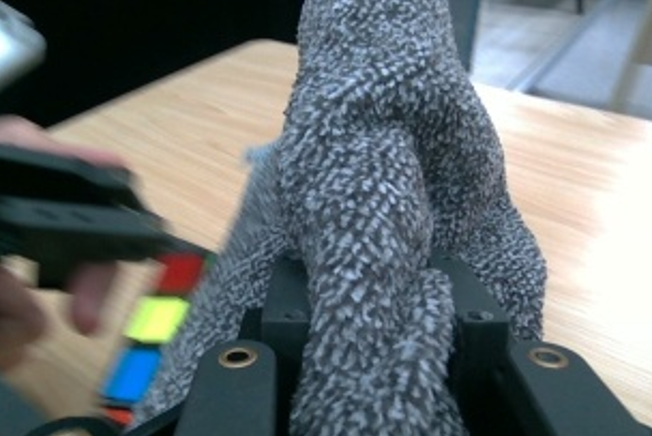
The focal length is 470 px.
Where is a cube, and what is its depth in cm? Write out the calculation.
Pixel: (153, 318)
Edges: (144, 344), (167, 297)
Apparent span = √((167 - 144)² + (344 - 297)²) = 52 px
True span ≈ 1.6 cm
Depth = focal length · true span / apparent span = 470 · 1.6 / 52 = 14.5 cm
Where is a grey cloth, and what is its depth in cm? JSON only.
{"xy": [389, 213], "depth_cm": 7.8}
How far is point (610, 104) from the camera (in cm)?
143.3
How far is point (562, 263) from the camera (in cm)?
29.3
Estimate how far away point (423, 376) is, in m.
0.07
